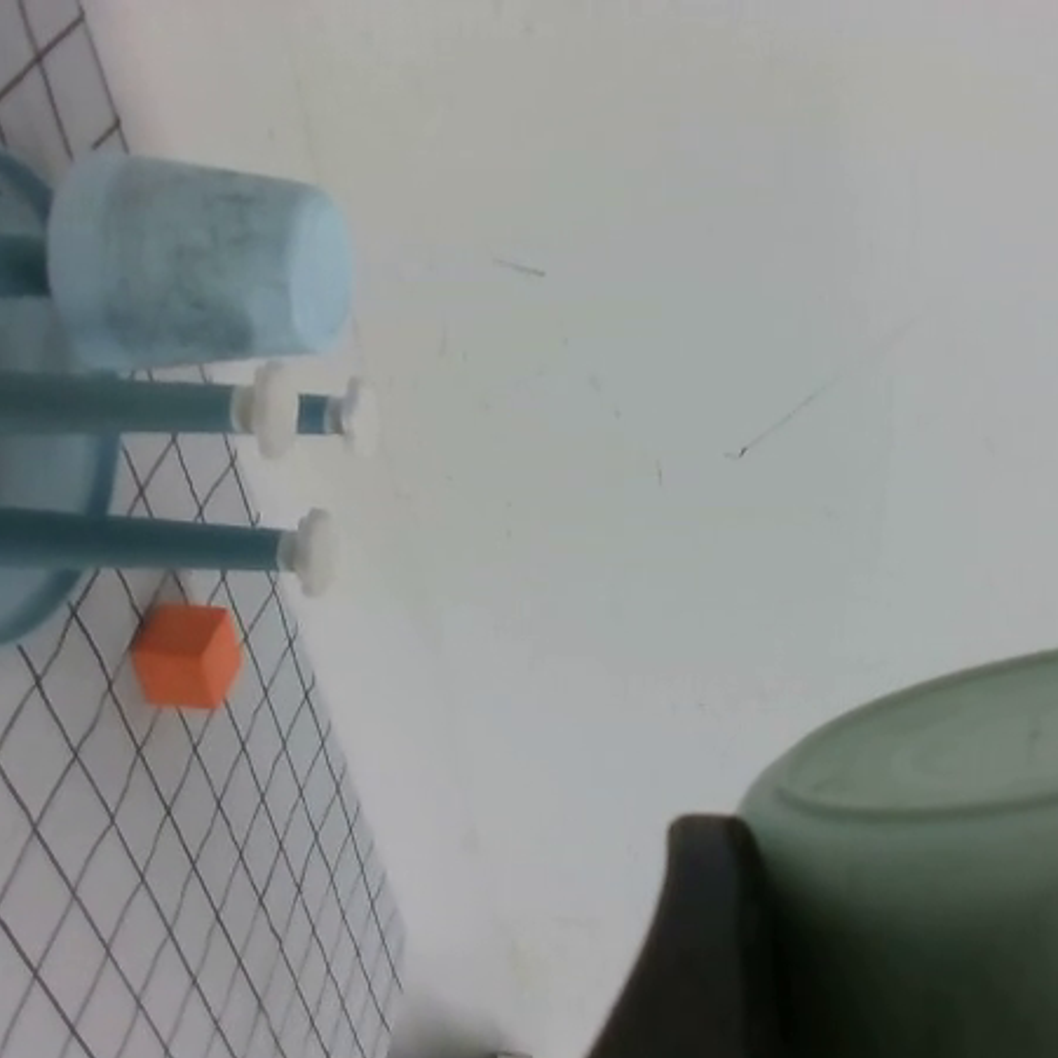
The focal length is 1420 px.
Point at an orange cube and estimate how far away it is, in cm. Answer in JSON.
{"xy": [184, 650], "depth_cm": 68.1}
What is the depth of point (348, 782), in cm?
96.7
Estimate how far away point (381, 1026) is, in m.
1.078
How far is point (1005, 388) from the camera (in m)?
0.676
